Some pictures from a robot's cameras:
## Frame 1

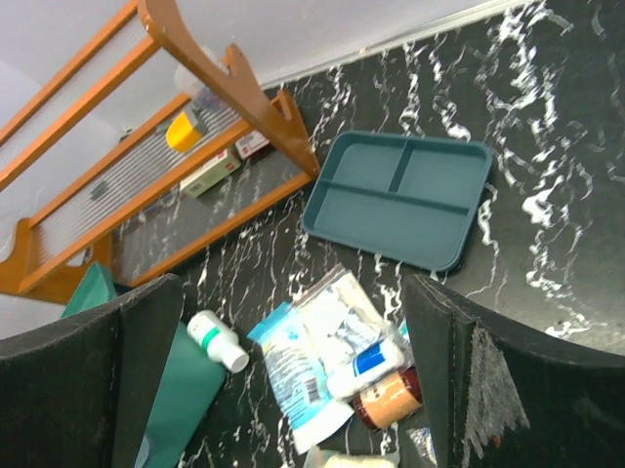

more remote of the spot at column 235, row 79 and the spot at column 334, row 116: The spot at column 334, row 116.
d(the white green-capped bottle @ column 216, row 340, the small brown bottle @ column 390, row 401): 25 cm.
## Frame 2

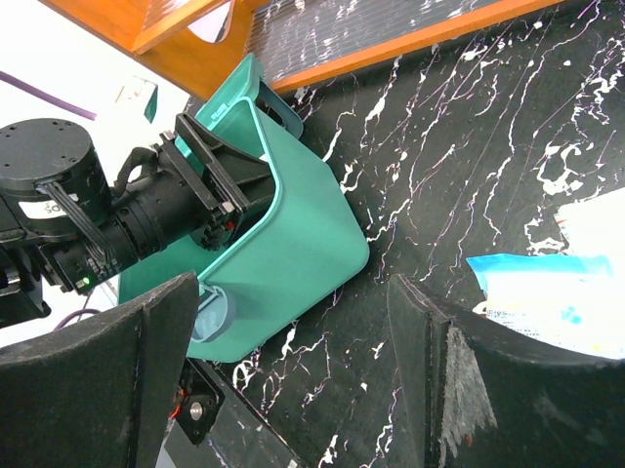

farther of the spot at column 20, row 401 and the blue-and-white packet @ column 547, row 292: The blue-and-white packet @ column 547, row 292.
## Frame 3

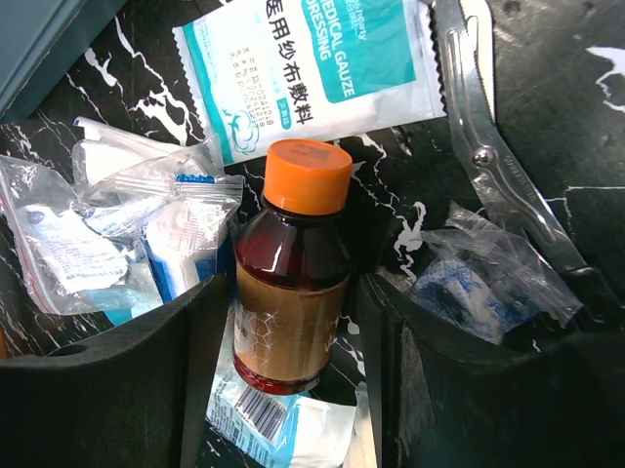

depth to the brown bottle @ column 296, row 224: 12 cm.
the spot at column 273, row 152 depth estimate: 12 cm.
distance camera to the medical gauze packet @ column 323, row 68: 13 cm.
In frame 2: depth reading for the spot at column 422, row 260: 33 cm.
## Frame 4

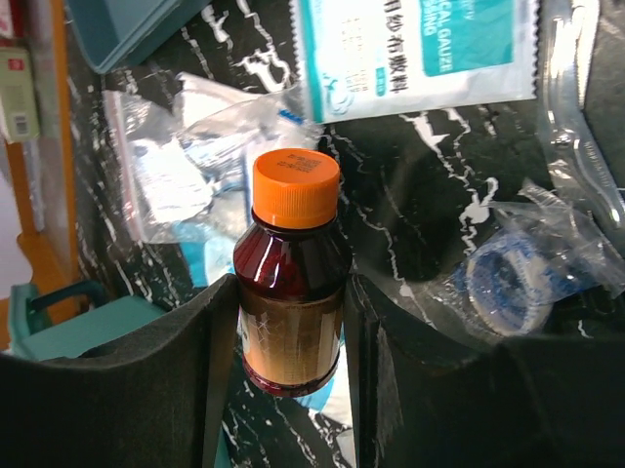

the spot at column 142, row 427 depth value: 6 cm.
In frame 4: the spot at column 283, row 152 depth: 13 cm.
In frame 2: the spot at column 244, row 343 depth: 36 cm.
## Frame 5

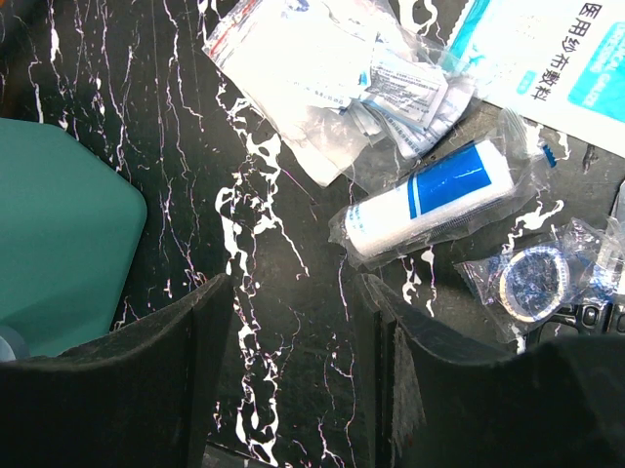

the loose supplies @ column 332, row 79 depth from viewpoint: 19 cm.
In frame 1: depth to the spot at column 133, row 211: 50 cm.
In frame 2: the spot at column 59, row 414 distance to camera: 7 cm.
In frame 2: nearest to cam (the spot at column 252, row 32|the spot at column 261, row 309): The spot at column 261, row 309.
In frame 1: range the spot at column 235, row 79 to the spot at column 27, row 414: 42 cm.
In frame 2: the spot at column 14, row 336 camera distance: 63 cm.
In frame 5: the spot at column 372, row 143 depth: 21 cm.
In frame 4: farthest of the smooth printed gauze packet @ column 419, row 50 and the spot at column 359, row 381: The smooth printed gauze packet @ column 419, row 50.
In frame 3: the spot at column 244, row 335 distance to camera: 15 cm.
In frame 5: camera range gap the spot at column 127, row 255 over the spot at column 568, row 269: 14 cm.
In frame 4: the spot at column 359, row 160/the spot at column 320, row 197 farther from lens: The spot at column 359, row 160.
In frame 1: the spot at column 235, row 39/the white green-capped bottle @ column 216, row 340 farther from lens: The spot at column 235, row 39.
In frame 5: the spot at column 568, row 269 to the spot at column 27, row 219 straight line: 30 cm.
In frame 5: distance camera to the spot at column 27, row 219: 23 cm.
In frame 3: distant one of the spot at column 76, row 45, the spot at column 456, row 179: The spot at column 76, row 45.
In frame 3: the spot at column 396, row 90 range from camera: 12 cm.
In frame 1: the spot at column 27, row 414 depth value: 7 cm.
